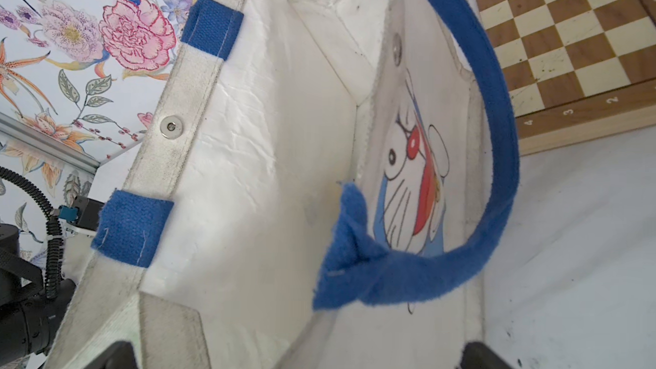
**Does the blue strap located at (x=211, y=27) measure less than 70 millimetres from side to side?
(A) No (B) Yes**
(B) Yes

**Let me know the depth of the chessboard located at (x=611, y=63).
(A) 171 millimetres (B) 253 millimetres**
(B) 253 millimetres

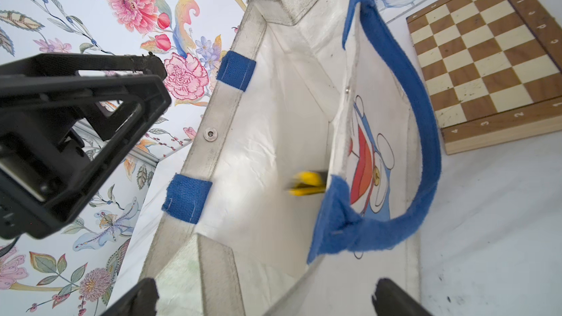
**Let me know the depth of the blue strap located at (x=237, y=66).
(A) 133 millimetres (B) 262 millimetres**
(B) 262 millimetres

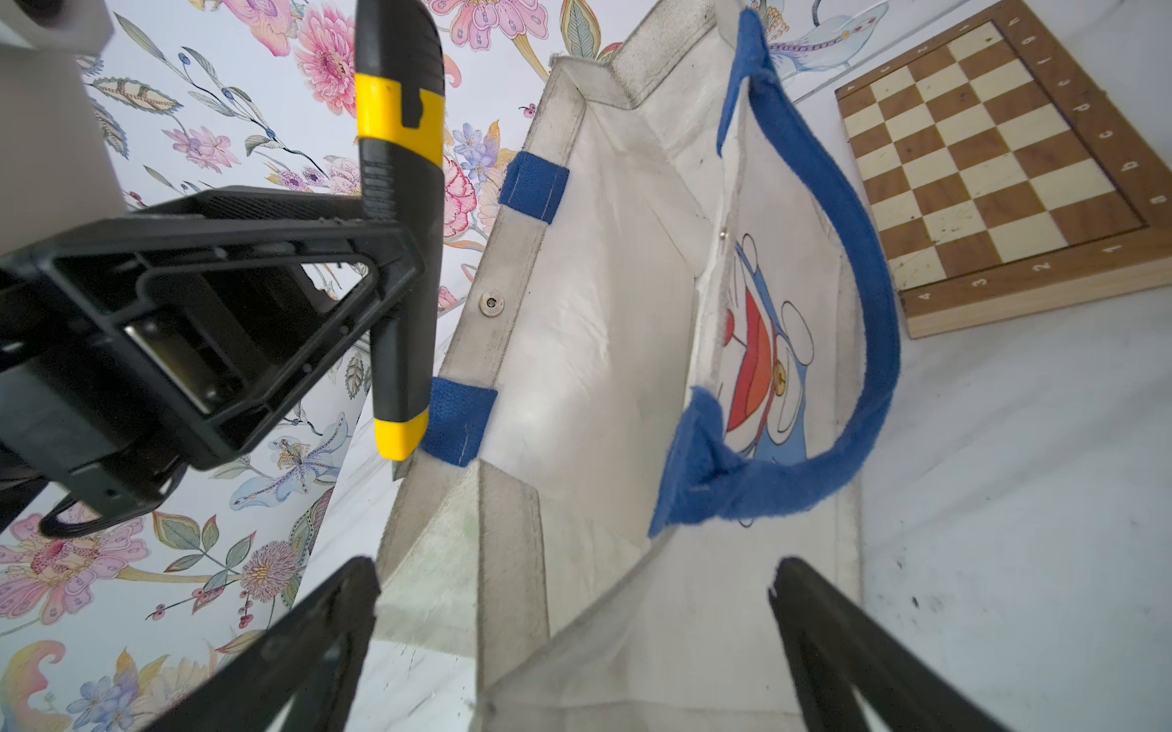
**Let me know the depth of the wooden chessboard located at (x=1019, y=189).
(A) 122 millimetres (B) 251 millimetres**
(B) 251 millimetres

